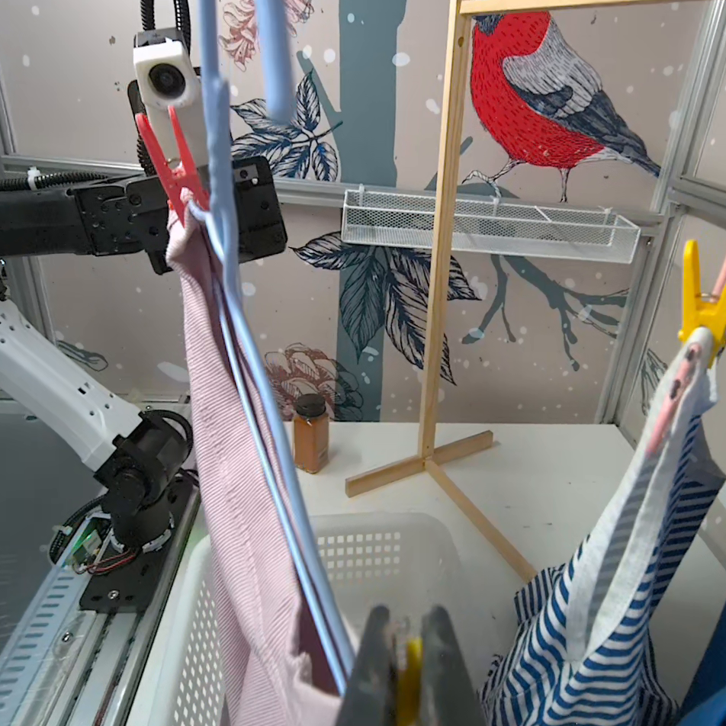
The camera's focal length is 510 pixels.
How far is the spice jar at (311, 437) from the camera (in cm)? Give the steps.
Actual span ~ 11.3 cm
Endpoints: (311, 393), (311, 473)
Span in pixels = 473 - 393 = 80 px
Depth = focal length * actual span / span in pixels = 510 * 11.3 / 80 = 72.0 cm
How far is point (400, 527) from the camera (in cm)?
57.6
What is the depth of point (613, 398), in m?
1.005
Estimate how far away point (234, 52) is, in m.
0.724
